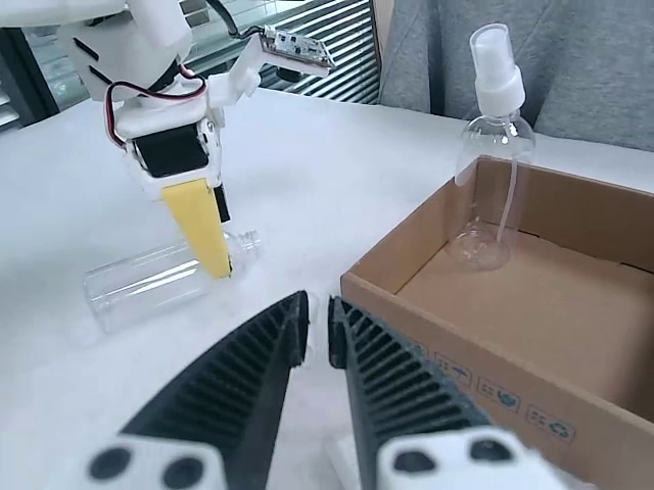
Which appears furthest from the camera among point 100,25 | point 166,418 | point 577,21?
point 577,21

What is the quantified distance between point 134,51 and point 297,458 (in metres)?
0.21

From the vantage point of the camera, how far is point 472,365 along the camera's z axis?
0.20m

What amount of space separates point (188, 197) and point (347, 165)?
8.16 inches

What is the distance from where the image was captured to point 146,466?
0.233 feet

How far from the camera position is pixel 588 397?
0.17 m

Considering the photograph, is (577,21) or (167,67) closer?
(167,67)

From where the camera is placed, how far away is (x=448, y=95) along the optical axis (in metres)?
0.52

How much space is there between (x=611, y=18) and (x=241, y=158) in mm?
342

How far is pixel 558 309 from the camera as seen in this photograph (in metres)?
0.28

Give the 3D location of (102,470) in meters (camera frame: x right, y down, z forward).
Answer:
(-0.036, 0.034, 0.070)

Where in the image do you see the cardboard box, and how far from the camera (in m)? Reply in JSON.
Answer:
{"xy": [481, 357], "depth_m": 0.198}

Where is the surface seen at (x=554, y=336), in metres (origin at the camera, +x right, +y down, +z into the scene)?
(0.124, 0.052, 0.264)

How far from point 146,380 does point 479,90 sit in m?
0.24

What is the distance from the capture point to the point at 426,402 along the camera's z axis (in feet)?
0.30

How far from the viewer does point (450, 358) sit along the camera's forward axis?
0.21 metres

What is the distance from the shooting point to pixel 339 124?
50.2cm

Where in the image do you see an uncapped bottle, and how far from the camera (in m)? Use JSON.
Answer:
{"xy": [132, 290], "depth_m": 0.314}

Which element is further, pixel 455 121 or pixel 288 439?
pixel 455 121
